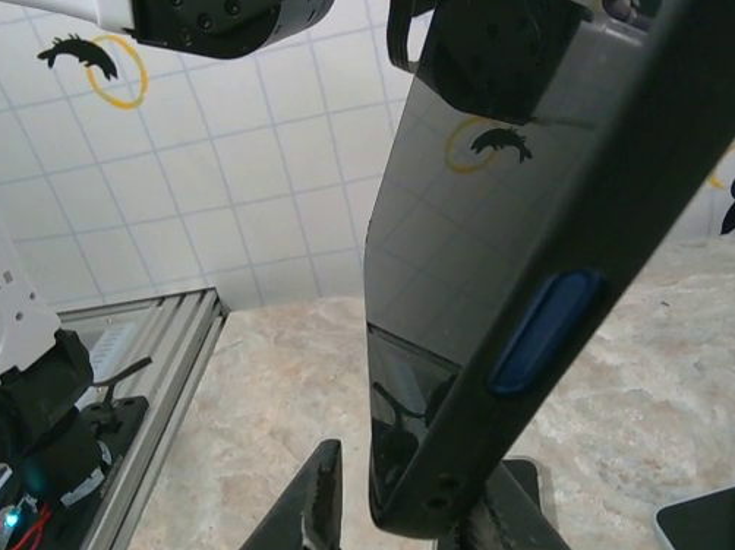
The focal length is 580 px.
Q: Which vertical direction in the image leads the gripper away from the blue side button?
A) down B) up
A: A)
Q: Quick one: left or right to back the gripper off from the blue side button?
A) left B) right
A: A)
